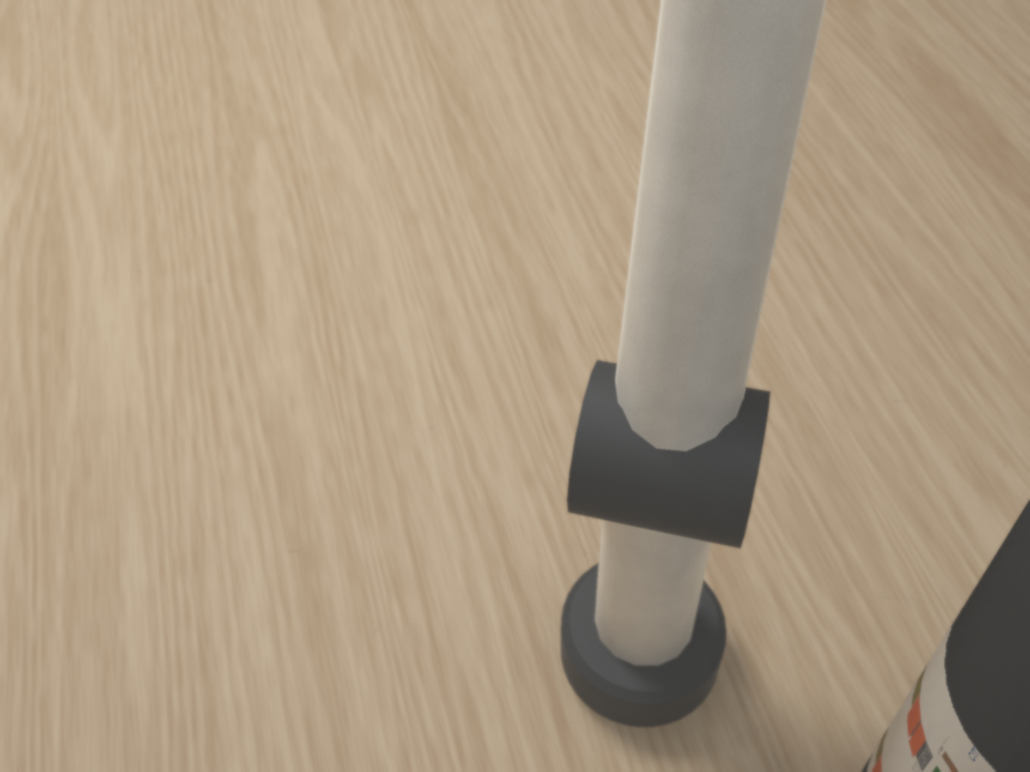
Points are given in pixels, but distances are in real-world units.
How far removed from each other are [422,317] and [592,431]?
315 millimetres

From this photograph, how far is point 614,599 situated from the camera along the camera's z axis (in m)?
0.458

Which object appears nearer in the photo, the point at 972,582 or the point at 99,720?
the point at 99,720

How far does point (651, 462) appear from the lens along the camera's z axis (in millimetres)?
374

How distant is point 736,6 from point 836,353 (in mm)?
396

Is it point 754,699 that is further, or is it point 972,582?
point 972,582

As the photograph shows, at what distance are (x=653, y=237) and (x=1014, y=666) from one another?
16.1 cm

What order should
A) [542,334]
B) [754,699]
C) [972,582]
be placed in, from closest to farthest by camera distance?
[754,699]
[972,582]
[542,334]

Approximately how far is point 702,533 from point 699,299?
0.303 feet

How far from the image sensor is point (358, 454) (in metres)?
0.611

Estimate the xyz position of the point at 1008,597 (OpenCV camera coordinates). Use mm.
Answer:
(139, 60, 308)

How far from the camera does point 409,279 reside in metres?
0.698

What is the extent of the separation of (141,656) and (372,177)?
36.7cm

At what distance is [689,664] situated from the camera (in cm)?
49.0

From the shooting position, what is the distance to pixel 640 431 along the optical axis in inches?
14.73

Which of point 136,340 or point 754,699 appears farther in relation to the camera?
point 136,340

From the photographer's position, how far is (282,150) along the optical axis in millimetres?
783

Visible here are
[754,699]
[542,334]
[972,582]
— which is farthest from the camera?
[542,334]

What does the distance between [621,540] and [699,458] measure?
0.065 meters

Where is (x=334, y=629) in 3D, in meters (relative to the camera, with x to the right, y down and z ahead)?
(-0.090, 0.121, 0.543)

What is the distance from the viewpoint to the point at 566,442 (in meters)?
0.613

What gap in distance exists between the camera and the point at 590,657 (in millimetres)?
493

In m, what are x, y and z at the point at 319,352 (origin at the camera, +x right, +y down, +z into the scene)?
(-0.118, -0.020, 0.660)
